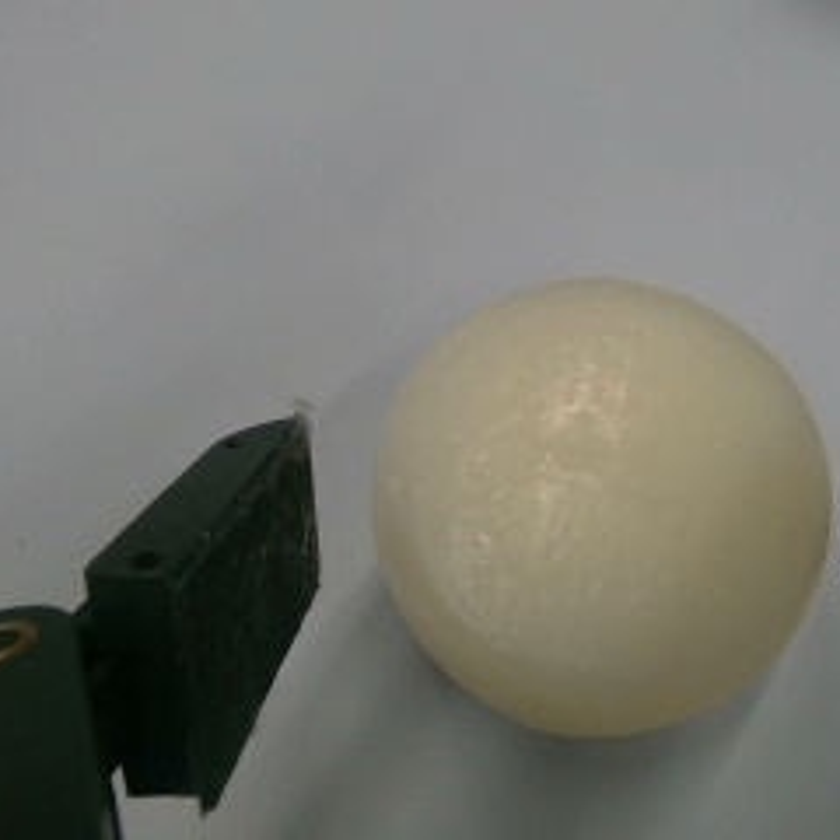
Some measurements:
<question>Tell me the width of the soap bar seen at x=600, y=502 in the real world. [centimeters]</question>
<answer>6.2</answer>
